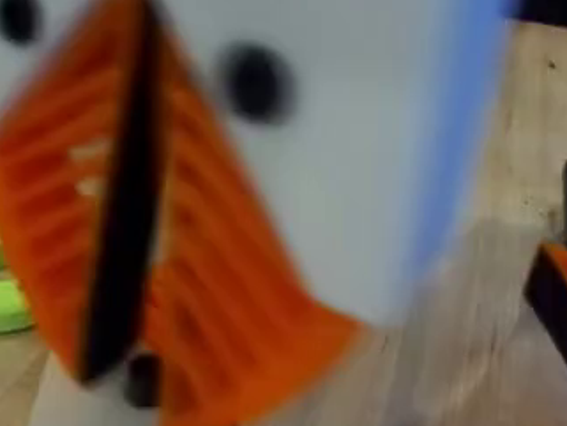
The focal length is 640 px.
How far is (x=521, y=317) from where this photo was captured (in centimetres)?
42.5

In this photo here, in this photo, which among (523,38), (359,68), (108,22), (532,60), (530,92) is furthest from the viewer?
(523,38)

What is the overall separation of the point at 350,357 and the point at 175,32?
305 mm

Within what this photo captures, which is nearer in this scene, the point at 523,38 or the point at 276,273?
the point at 276,273

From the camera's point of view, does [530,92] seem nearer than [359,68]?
No

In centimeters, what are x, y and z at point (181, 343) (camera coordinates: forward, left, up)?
(13.1, 2.1, -2.7)

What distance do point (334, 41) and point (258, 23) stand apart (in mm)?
12

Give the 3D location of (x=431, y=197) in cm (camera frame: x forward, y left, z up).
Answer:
(10.5, -2.4, 0.2)

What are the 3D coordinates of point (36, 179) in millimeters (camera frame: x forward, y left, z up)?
(133, 53, 7)

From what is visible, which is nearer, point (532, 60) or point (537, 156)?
point (537, 156)

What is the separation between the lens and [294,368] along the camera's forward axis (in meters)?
0.125

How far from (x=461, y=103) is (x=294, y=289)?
4.1cm

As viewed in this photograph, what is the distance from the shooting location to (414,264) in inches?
4.27

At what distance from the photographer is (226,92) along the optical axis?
10.1cm

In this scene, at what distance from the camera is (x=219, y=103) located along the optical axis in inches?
4.05

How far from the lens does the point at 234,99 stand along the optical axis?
0.332ft

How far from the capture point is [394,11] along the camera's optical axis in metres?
0.087

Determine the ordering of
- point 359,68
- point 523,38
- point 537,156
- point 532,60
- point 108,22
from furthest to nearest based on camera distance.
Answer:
point 523,38 > point 532,60 > point 537,156 > point 108,22 > point 359,68

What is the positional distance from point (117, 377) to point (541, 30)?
0.880 metres

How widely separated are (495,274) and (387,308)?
14.76 inches

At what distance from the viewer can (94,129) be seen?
126 mm

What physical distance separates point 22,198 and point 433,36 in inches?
3.56

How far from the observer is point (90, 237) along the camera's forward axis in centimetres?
13.4
